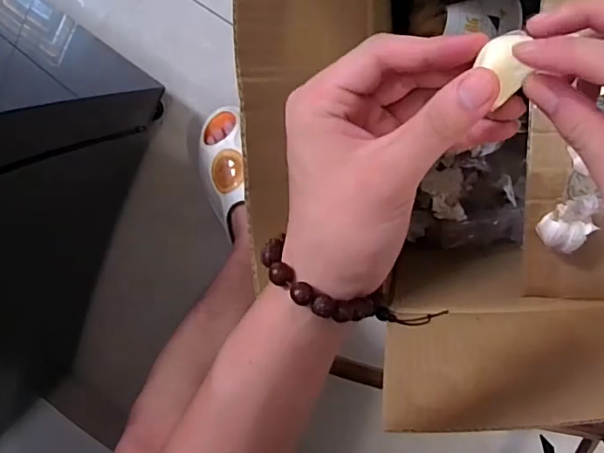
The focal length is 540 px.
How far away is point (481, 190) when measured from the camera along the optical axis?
0.660 metres

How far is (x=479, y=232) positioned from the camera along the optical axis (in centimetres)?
60.7

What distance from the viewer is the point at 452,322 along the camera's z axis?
1.568 ft

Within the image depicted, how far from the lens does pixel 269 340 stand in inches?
9.83

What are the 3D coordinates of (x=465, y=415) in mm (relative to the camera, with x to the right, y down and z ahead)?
(121, 153, 395)

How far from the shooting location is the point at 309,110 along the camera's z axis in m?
0.237

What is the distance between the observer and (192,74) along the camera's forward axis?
814 mm

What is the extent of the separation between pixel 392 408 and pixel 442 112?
28.5 cm

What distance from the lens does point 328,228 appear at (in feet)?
0.753

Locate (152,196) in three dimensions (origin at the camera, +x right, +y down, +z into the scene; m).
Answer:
(-0.255, -0.045, 0.877)

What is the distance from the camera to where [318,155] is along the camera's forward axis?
23.3 cm

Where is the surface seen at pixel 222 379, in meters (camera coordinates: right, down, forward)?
(-0.043, 0.076, 0.262)

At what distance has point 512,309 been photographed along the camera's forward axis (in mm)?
484
